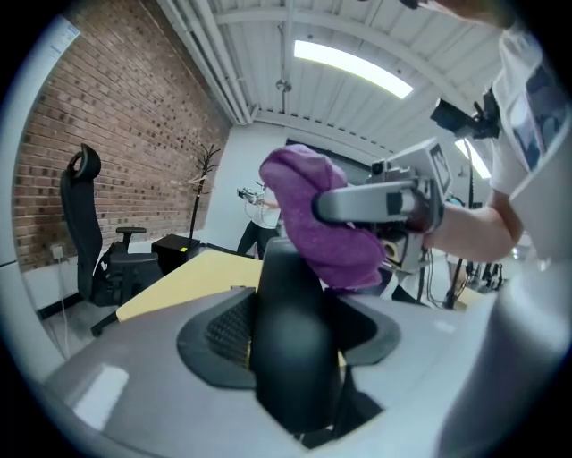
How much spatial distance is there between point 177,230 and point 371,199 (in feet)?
7.341

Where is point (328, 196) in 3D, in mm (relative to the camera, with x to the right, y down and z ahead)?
(31, -22, 99)

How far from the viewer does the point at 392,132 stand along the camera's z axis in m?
1.628

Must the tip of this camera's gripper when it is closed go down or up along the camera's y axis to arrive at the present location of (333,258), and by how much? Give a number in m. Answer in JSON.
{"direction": "up", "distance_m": 0.025}

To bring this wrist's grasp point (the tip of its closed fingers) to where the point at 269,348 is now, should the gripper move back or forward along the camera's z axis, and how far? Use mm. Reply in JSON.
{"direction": "back", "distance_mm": 51}

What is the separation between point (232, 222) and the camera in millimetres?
2422

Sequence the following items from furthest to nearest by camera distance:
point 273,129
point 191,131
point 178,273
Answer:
point 273,129 → point 191,131 → point 178,273

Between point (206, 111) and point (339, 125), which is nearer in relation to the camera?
point (206, 111)

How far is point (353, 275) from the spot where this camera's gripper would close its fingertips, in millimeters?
52

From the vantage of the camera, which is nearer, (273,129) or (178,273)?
(178,273)

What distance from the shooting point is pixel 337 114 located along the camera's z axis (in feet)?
5.670

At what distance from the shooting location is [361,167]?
263.2cm

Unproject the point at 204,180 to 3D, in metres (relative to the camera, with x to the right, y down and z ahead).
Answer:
(-1.164, -0.623, 1.666)

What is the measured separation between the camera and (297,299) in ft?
0.275

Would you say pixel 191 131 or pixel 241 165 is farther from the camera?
pixel 241 165

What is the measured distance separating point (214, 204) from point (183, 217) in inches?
28.61

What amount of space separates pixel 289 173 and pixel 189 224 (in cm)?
235.8

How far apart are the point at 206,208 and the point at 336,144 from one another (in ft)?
8.929

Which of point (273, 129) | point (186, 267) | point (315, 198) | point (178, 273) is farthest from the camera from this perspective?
point (273, 129)

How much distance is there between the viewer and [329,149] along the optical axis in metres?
2.524

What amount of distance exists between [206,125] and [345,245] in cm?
235.6

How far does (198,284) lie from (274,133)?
2.695 m

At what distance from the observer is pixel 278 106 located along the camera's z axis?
1.880 metres

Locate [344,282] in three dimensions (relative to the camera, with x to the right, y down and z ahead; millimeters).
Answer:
(52, 52, 112)

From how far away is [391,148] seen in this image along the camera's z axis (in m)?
2.020

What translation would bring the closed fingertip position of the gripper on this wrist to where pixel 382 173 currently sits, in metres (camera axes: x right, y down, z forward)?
(0.110, -0.116, 0.032)

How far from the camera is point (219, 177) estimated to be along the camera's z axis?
2.305 meters
